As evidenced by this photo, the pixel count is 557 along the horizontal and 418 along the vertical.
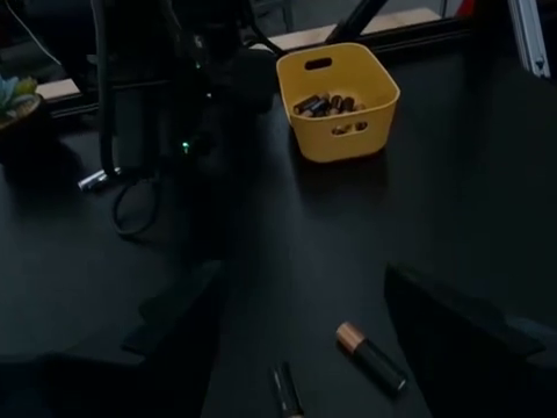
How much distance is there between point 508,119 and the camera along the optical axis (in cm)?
39.6

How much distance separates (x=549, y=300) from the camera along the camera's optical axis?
0.251 m

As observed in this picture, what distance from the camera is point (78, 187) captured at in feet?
1.348

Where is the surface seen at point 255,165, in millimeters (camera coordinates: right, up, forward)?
(-24, 46, 396)

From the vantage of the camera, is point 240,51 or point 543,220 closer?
point 543,220

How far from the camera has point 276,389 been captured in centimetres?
22.5

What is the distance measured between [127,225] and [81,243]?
4.4cm

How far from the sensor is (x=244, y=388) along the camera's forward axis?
23.5cm

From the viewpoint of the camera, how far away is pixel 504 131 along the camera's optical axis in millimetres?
383

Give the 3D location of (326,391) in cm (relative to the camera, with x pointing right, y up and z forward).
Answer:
(2.9, -11.1, 22.8)

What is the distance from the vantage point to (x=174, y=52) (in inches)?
9.45

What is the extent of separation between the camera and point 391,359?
236 mm

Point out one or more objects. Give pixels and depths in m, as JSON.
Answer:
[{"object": "pale battery", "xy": [94, 180], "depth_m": 0.402}, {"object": "pot", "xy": [15, 136], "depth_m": 0.425}]

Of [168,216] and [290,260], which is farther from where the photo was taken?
[168,216]

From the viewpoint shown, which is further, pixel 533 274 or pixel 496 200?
pixel 496 200

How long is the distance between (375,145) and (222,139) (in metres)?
0.177

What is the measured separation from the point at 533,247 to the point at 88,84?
1.124 feet

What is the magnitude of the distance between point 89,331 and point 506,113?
0.450 meters
